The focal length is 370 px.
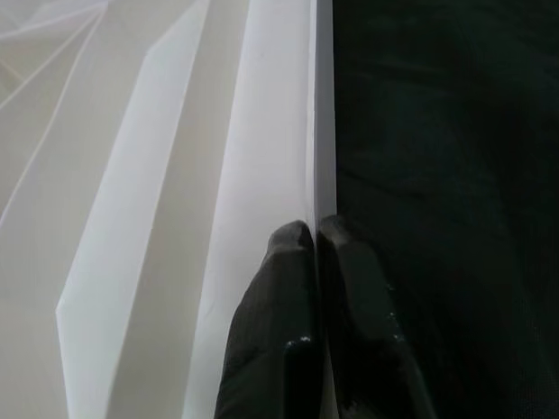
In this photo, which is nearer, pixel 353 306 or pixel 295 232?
pixel 353 306

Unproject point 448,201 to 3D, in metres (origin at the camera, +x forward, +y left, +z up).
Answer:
(0.132, -0.061, 0.003)

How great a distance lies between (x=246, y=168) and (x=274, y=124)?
0.91 inches

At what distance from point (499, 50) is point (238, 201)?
130 millimetres

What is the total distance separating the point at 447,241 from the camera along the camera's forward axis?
12.5cm

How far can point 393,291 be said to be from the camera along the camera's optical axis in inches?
2.43

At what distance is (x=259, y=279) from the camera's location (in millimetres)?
72

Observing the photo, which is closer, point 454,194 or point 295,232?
point 295,232

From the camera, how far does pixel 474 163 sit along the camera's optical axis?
13.6 centimetres

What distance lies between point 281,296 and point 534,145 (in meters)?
0.12

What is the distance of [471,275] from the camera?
0.12 metres

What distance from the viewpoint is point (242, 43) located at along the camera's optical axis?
0.607 ft

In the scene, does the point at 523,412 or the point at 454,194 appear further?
the point at 454,194

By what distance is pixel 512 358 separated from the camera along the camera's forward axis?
0.337ft

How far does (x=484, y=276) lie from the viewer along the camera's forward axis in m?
0.12

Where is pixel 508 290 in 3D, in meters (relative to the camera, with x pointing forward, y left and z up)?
(0.112, -0.070, -0.025)

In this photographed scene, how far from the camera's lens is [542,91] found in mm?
141

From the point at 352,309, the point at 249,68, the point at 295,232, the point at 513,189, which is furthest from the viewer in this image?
the point at 249,68

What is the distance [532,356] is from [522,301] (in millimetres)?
16

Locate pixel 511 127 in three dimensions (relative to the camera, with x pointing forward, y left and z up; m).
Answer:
(0.138, -0.088, 0.031)

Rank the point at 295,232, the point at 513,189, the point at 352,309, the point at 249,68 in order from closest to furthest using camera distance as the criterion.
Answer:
the point at 352,309, the point at 295,232, the point at 513,189, the point at 249,68

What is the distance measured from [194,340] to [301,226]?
0.161ft
